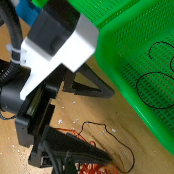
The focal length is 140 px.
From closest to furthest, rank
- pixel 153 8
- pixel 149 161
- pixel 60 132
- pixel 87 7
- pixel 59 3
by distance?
pixel 59 3
pixel 60 132
pixel 149 161
pixel 153 8
pixel 87 7

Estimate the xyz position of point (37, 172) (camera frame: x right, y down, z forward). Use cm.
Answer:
(-10.6, 16.8, 29.8)

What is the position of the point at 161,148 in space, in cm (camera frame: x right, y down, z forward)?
(12.5, 10.0, 28.5)

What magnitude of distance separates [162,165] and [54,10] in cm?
29.1

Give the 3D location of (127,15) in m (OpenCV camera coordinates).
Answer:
(0.077, -0.133, 0.296)

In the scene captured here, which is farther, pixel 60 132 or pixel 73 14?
pixel 60 132

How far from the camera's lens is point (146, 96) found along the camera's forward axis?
319 mm

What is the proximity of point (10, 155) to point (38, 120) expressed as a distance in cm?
23.9

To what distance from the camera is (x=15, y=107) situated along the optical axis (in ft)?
0.51

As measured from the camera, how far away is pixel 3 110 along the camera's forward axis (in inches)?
6.54

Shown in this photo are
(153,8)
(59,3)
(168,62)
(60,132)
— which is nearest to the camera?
(59,3)

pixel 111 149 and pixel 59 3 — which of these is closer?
pixel 59 3

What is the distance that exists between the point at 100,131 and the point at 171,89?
15.9cm

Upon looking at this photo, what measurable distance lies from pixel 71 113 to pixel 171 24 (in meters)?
0.30

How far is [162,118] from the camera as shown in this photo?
29.9cm

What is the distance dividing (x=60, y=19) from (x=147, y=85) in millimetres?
281

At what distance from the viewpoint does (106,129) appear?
31.0 cm

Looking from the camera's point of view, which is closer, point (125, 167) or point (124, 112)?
point (125, 167)

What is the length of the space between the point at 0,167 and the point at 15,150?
48mm

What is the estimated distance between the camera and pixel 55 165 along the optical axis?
3.20 inches

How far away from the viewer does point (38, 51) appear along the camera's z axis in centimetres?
10.3

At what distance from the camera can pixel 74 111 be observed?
0.34m

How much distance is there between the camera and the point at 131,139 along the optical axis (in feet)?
0.98
